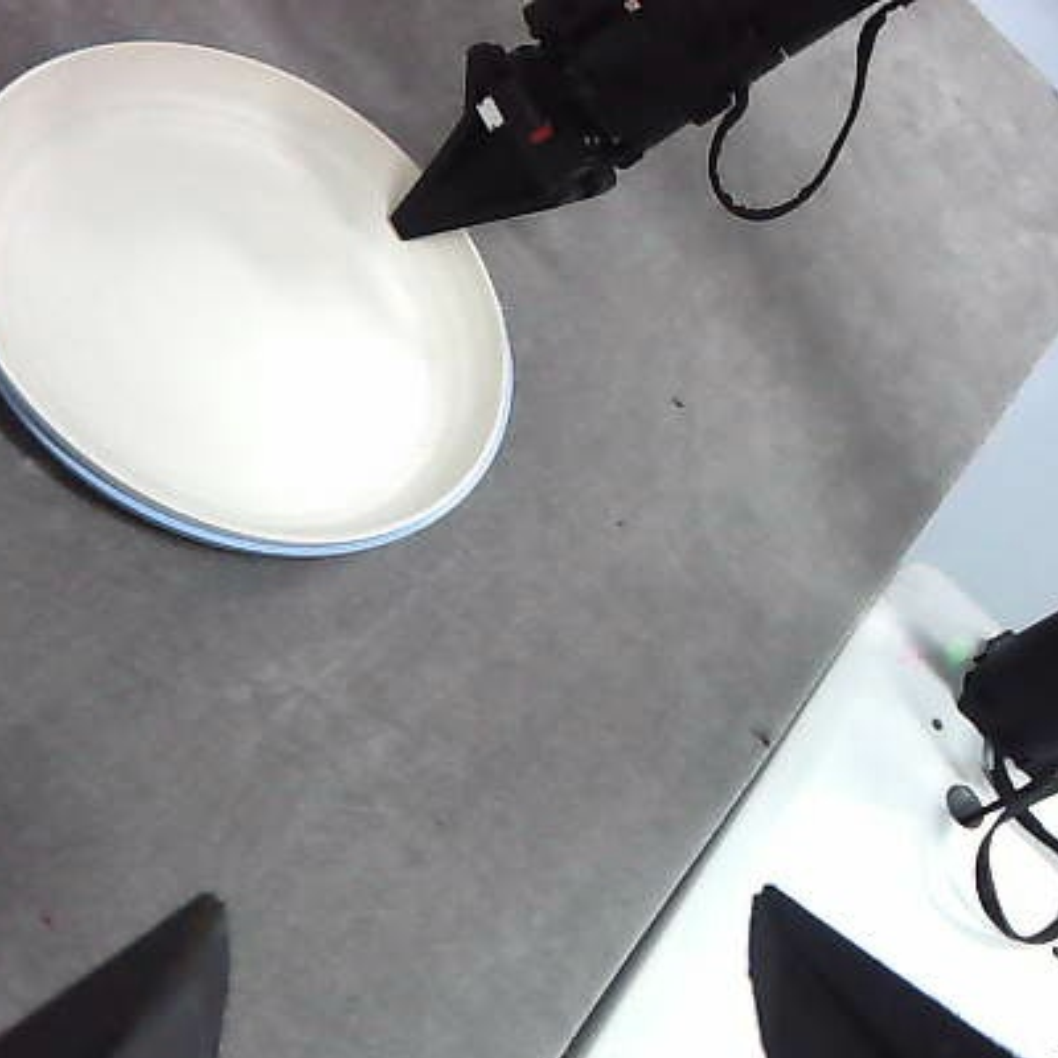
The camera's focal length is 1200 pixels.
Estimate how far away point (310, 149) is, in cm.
49.5
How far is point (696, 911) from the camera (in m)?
0.44
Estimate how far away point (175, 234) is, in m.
0.46
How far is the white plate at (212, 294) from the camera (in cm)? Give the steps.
Real size ≈ 21.1 cm
Edge pixels: (43, 63), (402, 537)
Size in the image = √((402 - 43)² + (537 - 63)²) = 595 px
Distance from the camera = focal length · real size / size in the image = 1200 · 21.1 / 595 = 42.6 cm
